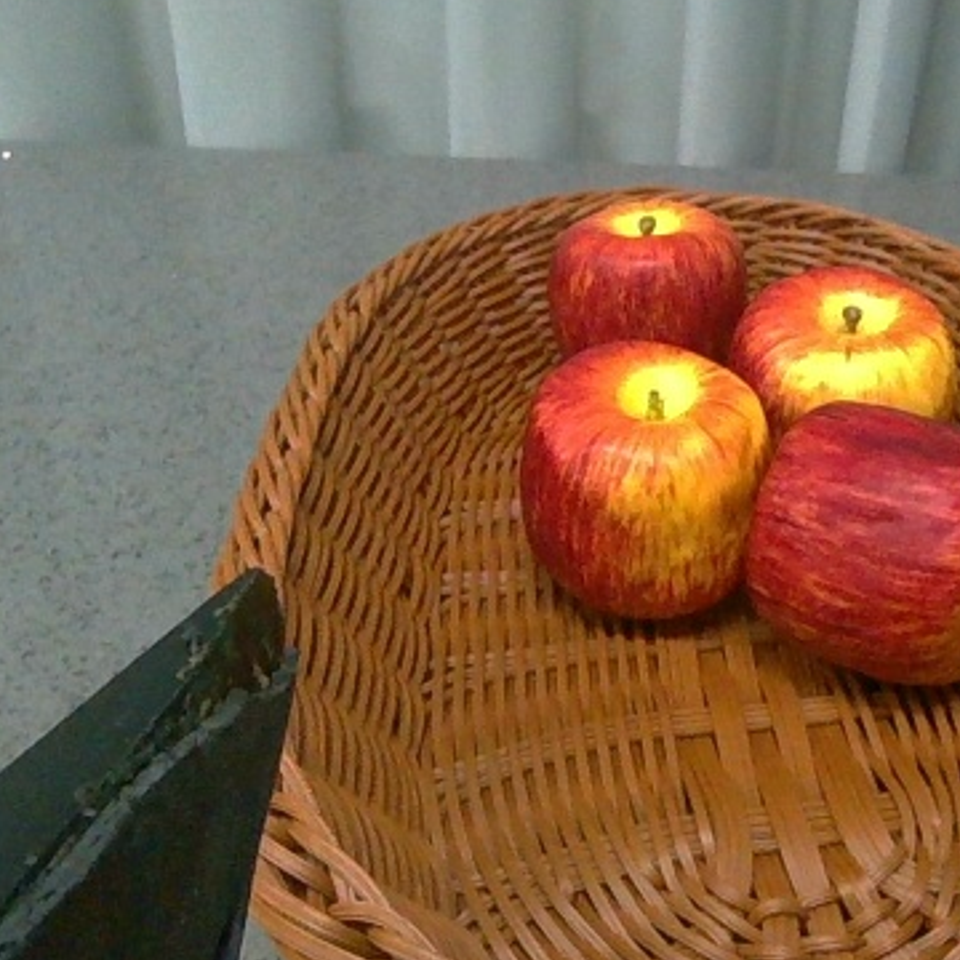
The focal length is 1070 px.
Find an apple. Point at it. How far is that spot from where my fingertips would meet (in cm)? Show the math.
Where the fingertips would meet: at (704, 581), depth ≈ 10.2 cm
Apple: at (892, 516), depth ≈ 24.3 cm
Forward = object depth - fingertip depth = 24.3 - 10.2 = 14.1 cm
Right of the fingertips ≈ 5.5 cm
Down from the fingertips ≈ 1.5 cm
Total distance = sqrt(forward^2 + right^2 + down^2) = sqrt(14.1^2 + 5.5^2 + 1.5^2) = 15.2 cm
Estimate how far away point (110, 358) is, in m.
0.43
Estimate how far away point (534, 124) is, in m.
0.66
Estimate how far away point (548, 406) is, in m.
0.28
